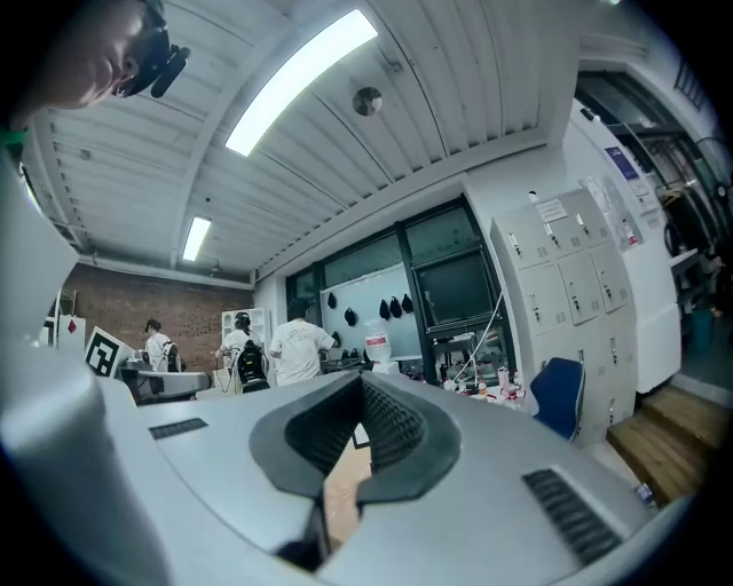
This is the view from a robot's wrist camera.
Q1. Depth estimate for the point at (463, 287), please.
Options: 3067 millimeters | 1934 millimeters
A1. 1934 millimeters

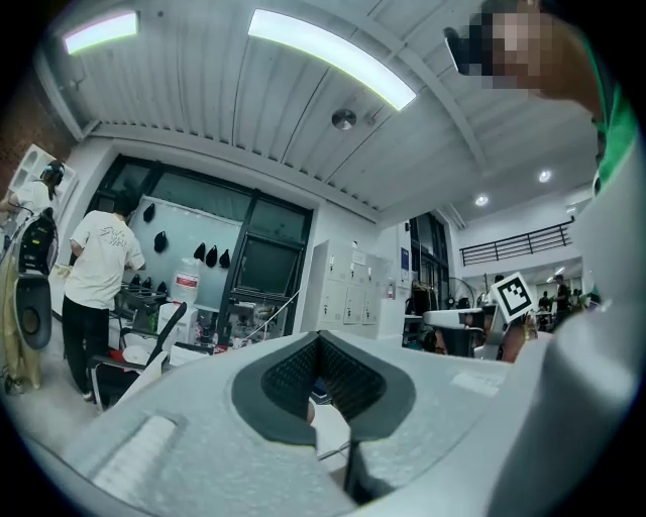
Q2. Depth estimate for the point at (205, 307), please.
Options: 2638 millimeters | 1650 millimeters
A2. 1650 millimeters

